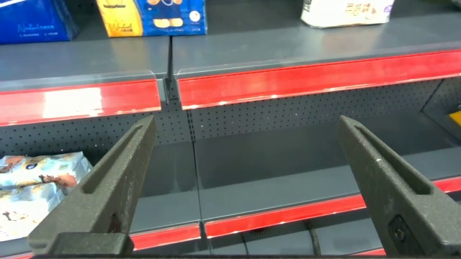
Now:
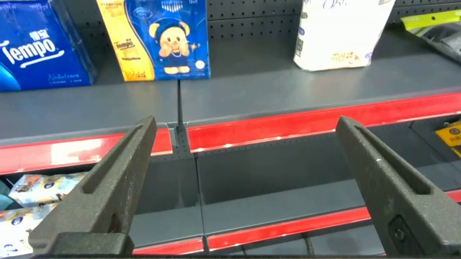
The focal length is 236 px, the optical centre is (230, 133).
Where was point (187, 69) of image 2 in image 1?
[180, 22]
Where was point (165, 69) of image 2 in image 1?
[154, 21]
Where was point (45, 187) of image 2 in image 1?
[27, 168]
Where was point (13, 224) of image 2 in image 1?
out of view
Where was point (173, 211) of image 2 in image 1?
[167, 196]
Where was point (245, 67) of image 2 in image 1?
[247, 25]
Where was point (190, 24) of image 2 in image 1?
out of view
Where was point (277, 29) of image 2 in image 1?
out of view
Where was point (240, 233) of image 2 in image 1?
[240, 218]
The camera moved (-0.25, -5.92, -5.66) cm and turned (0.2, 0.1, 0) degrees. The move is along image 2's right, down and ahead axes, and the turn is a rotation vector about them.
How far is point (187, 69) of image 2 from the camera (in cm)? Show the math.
In image 1: (180, 22)
Lens distortion: small
Without the rotation = (180, 22) rotated by (-0.2, -0.1, 0) degrees = (180, 23)
Shift in y = 23 - 69 = -46 px
Pixels from centre = 23 - 133 = -110 px
Depth = (focal length * move down - pixels from centre * move ahead) / shift = (236 * (-5.92) - (-110) * (-5.66)) / (-46) = (-1397.12 - 622.6) / (-46) = -2019.72 / (-46) = 43.9 cm
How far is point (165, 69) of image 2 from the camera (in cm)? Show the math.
In image 1: (154, 21)
Lens distortion: small
Without the rotation = (154, 21) rotated by (-0.2, -0.1, 0) degrees = (154, 22)
Shift in y = 22 - 69 = -47 px
Pixels from centre = 22 - 133 = -111 px
Depth = (focal length * move down - pixels from centre * move ahead) / shift = (236 * (-5.92) - (-111) * (-5.66)) / (-47) = (-1397.12 - 628.26) / (-47) = -2025.38 / (-47) = 43.1 cm
